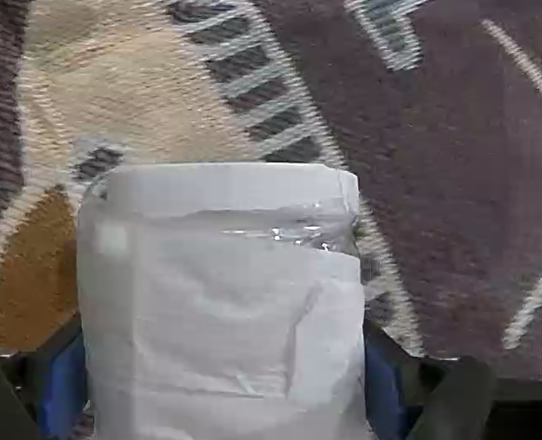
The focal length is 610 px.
[request] Measure how much further back the point at x=326, y=62 is relative to the point at x=164, y=425.
[reply] 13.7 centimeters farther.
[request] Measure how much further back the point at x=321, y=125 is relative to the point at x=308, y=406.
[reply] 12.6 centimeters farther.
[request] Measure how much further back the point at x=225, y=407 is relative to the point at x=4, y=439.
[reply] 3.7 centimeters farther.
[request] Checking: how far is the point at x=244, y=19 from my camera right now?
[reply] Its depth is about 23.4 centimeters.
[request] How much is the distance from the point at x=244, y=19 to the point at x=321, y=125?
[reply] About 5.1 centimeters apart.
[request] Please estimate how far the point at x=326, y=62 lies from the point at x=225, y=407.
[reply] About 16.9 centimeters, straight-line.
